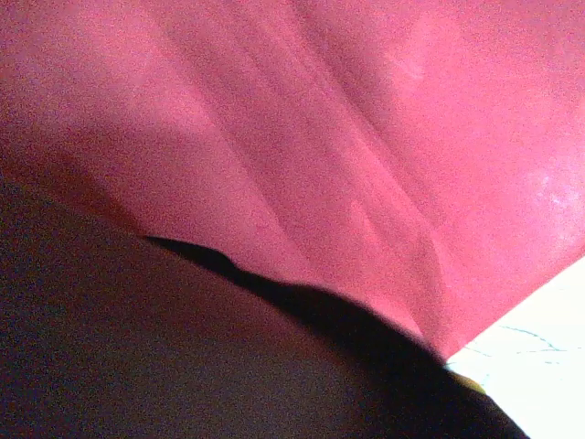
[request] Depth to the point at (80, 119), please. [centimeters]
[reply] Its depth is about 8.3 cm.
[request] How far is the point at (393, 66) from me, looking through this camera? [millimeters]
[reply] The camera is 100 mm from the point at (393, 66).
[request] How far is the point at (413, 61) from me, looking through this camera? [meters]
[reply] Somewhere near 0.102 m.
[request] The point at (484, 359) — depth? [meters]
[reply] The point at (484, 359) sits about 0.116 m away.
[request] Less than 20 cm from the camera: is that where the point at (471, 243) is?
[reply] yep
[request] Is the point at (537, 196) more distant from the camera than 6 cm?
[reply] yep
